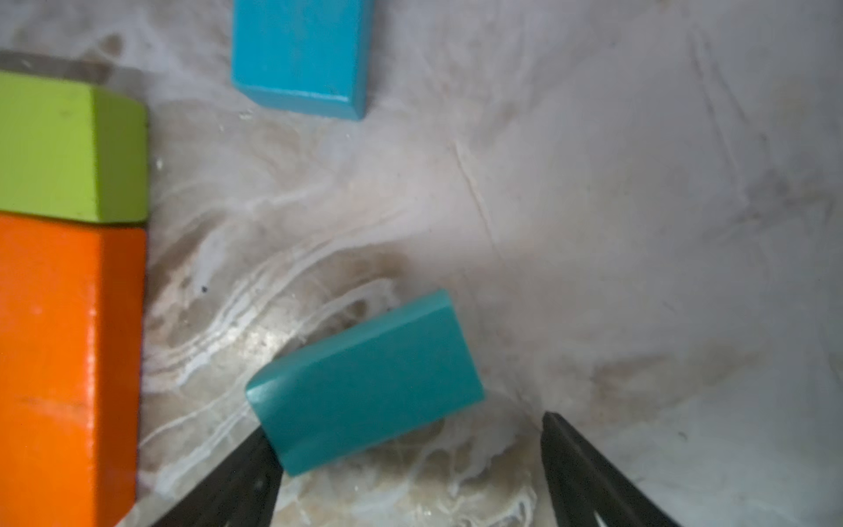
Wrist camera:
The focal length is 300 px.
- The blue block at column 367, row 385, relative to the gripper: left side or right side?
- Left
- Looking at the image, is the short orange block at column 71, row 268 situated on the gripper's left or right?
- Left
